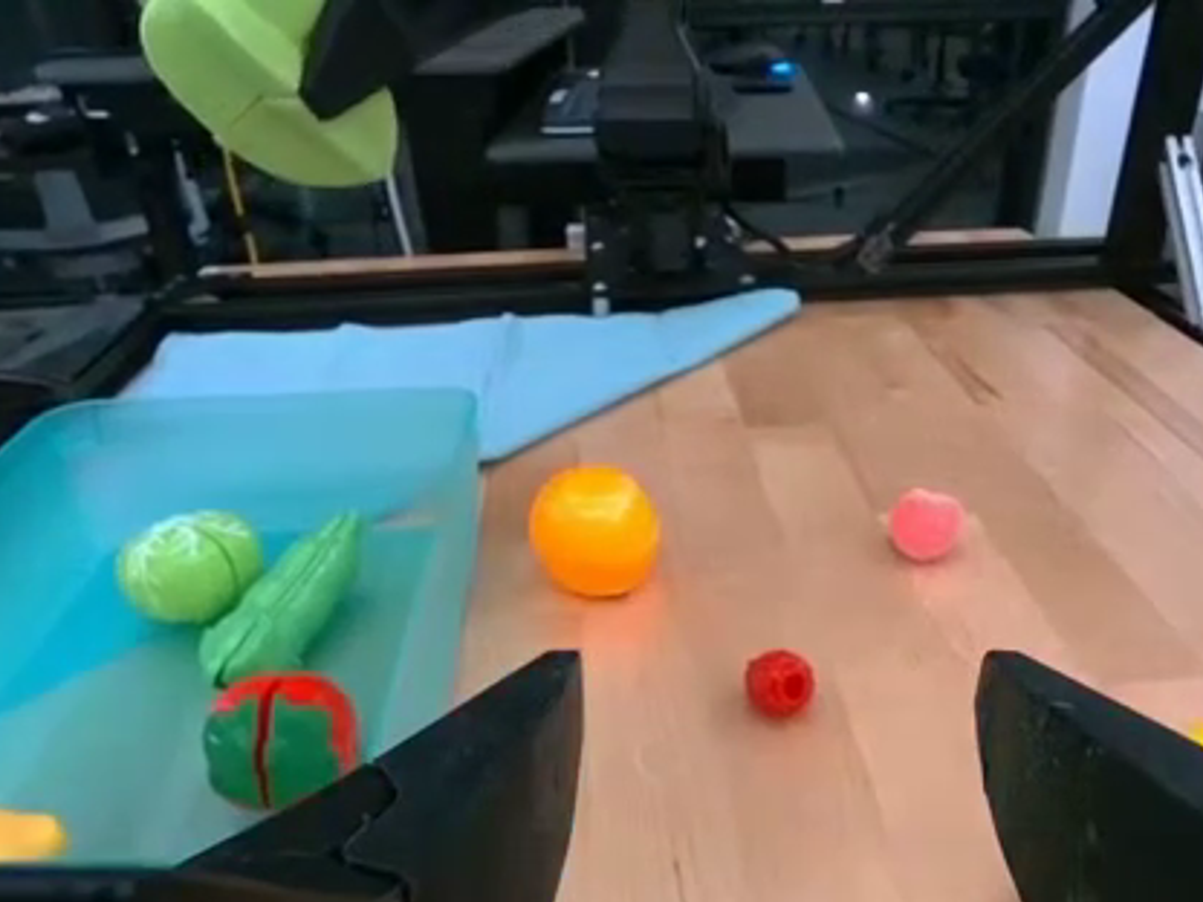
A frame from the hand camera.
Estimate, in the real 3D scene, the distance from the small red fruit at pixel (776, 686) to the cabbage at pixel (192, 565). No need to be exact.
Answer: 23 cm
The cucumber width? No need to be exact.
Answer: 3 cm
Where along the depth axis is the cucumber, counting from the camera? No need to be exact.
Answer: 35 cm
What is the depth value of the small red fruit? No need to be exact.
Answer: 33 cm
